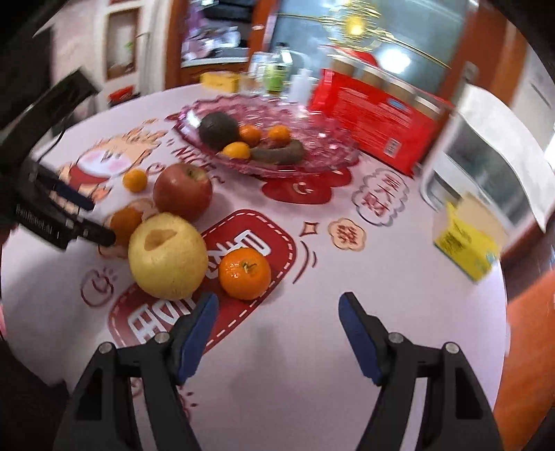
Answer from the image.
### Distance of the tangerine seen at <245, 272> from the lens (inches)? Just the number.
6.4

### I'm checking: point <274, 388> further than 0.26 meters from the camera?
no

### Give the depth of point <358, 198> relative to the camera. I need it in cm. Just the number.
31.3

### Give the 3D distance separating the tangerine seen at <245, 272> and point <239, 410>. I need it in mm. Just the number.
115

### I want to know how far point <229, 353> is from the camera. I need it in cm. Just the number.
15.3

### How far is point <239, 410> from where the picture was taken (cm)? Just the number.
12.5

